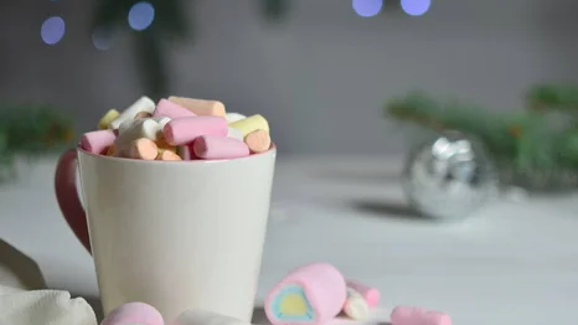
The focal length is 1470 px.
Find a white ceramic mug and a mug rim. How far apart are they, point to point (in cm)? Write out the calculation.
White ceramic mug: pixel (171, 227), depth: about 64.2 cm
Mug rim: pixel (173, 163), depth: about 63.4 cm
Offset across the image: about 2.8 cm
Depth offset = 64.2 - 63.4 = 0.8 cm
Distance = sqrt(offset across the image^2 + depth offset^2) = sqrt(2.8^2 + 0.8^2) = 2.9 cm
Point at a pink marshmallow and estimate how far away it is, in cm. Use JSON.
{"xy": [308, 297], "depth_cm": 68.1}
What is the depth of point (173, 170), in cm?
63.5
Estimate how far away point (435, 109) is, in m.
1.013
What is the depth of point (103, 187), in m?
0.642
